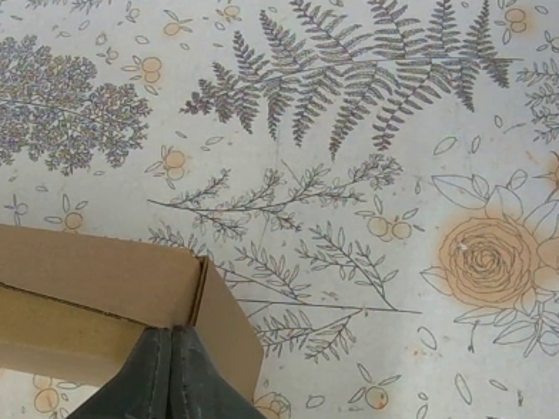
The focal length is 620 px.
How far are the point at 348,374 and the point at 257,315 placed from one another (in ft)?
0.156

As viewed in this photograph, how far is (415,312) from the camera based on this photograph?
0.278m

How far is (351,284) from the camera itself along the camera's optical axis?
0.936 ft

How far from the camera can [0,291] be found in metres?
0.151

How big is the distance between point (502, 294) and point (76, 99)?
9.26 inches

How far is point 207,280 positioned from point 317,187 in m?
0.156

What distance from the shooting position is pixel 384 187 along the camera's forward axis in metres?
0.301

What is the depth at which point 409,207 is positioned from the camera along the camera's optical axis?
297mm

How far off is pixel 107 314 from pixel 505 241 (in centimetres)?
19.8

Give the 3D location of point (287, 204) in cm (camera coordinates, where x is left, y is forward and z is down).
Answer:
(-0.3, 30.2, -0.2)

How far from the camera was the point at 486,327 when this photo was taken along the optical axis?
0.899 feet

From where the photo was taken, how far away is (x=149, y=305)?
0.481ft

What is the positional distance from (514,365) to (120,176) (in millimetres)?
202

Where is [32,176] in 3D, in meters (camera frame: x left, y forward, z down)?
(0.133, 0.320, -0.019)

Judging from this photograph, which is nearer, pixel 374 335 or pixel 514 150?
pixel 374 335

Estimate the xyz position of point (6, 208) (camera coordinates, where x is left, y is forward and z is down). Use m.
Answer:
(0.146, 0.314, -0.001)

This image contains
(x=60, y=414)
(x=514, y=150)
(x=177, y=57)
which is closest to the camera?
(x=60, y=414)

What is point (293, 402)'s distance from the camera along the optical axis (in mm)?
267

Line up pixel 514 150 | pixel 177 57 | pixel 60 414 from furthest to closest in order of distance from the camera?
1. pixel 177 57
2. pixel 514 150
3. pixel 60 414

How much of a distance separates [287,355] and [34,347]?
5.68 inches

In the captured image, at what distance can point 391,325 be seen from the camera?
0.909ft

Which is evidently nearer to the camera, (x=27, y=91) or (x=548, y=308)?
(x=548, y=308)
